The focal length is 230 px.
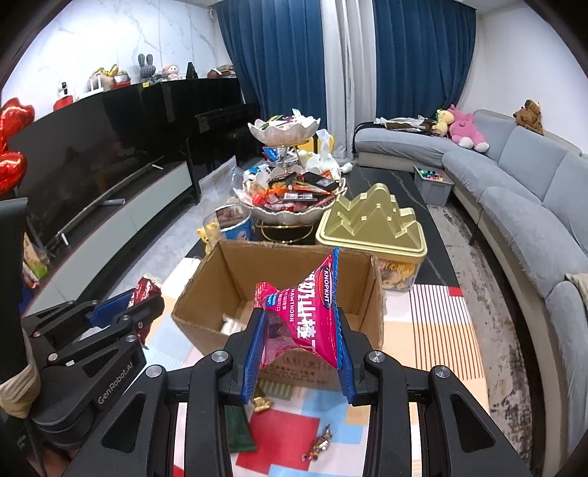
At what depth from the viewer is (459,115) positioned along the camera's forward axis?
5.252 feet

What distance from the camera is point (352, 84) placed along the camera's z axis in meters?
1.879

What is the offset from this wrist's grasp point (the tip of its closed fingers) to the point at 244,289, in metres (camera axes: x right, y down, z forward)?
(-0.096, 0.030, 0.266)

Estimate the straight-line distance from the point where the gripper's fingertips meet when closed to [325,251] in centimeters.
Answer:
18.2

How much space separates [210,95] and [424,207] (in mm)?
2226

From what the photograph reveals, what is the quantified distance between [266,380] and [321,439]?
0.125 m

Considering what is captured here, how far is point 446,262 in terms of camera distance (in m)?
0.475

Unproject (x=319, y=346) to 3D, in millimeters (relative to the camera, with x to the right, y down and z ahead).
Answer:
(9, 40, 91)

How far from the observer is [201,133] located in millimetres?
1534

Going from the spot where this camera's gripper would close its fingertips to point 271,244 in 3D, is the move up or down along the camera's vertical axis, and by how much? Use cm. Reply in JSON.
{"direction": "up", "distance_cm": 4.8}

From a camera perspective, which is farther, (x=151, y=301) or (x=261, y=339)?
(x=151, y=301)

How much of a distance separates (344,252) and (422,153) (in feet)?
5.639

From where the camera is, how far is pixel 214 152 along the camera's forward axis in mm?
1824

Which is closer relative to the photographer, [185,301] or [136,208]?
[185,301]

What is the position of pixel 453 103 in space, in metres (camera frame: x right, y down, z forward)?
(1.760, -1.689, 1.681)

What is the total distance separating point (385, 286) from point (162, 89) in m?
1.926

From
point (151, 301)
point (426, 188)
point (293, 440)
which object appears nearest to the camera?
point (151, 301)

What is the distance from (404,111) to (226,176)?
2.362m

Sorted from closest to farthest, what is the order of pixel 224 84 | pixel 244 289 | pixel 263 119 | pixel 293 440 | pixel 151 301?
pixel 151 301, pixel 293 440, pixel 244 289, pixel 224 84, pixel 263 119

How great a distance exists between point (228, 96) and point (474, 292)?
9.382ft

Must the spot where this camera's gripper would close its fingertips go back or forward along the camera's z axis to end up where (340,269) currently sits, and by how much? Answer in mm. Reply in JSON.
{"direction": "forward", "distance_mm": 187}

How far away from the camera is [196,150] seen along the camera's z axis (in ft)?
5.268

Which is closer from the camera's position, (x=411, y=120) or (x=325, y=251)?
(x=325, y=251)

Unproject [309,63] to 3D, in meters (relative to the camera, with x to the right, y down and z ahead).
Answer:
(0.134, -2.040, 1.807)

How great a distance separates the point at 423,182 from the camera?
55.00 inches

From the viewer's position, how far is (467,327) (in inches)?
13.03

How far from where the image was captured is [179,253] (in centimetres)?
125.7
